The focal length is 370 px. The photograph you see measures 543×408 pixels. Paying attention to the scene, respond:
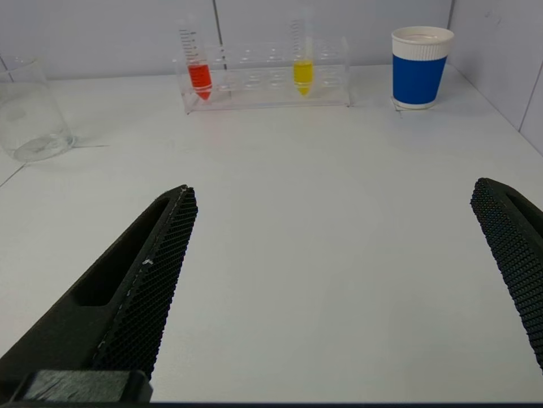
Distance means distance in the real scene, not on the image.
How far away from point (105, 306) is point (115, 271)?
13 mm

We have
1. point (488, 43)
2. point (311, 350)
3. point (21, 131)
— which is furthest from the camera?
point (488, 43)

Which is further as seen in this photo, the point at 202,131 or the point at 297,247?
the point at 202,131

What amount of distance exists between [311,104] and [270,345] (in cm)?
37.3

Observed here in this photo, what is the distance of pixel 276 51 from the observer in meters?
0.660

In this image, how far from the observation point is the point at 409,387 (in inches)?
8.00

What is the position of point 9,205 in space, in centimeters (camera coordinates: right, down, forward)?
(-26.4, 0.2, 39.7)

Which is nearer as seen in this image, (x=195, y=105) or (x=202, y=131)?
(x=202, y=131)

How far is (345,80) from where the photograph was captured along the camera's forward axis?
56.1 centimetres

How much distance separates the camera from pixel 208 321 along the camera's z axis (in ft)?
0.844

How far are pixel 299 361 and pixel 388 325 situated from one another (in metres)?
0.063

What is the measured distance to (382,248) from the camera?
0.293 m

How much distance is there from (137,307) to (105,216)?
0.311 m

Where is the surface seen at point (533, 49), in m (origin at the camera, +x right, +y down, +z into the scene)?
(0.293, -0.173, 0.385)

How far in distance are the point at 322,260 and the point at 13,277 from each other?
0.248 metres

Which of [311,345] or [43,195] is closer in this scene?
[311,345]

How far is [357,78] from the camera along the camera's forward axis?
59.7cm

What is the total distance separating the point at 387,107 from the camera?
1.644 feet

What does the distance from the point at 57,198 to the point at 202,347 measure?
0.255 meters

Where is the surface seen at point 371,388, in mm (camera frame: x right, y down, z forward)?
(58, 106, 206)

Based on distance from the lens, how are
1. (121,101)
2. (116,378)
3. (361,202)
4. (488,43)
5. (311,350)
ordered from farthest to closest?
(121,101) > (488,43) > (361,202) > (311,350) > (116,378)

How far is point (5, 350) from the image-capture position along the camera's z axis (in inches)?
10.11

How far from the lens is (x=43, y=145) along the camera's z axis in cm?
46.5
